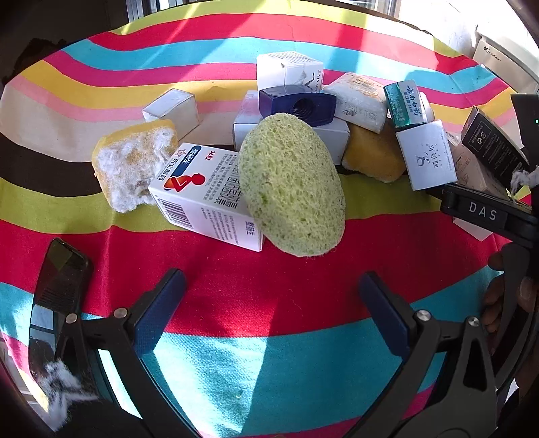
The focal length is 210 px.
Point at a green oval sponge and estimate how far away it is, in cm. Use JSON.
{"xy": [293, 189], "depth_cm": 8.6}
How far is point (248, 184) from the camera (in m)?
0.082
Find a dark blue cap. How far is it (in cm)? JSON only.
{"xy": [298, 104], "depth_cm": 12.6}
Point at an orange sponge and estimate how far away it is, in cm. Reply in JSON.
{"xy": [374, 153], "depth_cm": 13.6}
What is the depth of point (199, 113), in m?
0.199
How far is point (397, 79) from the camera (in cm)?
26.8
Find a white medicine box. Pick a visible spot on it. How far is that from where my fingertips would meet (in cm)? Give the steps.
Where the fingertips would meet: at (270, 266), depth ≈ 13.1 cm
White medicine box: at (205, 199), depth ≈ 9.6 cm
Ahead = object depth - fingertip depth = 9.6 - 13.1 = -3.5 cm
Right of the fingertips ≈ -3.1 cm
Down from the fingertips ≈ -4.1 cm
Distance = √(ahead² + right² + down²) = √((-3.5)² + (-3.1)² + (-4.1)²) = 6.2 cm
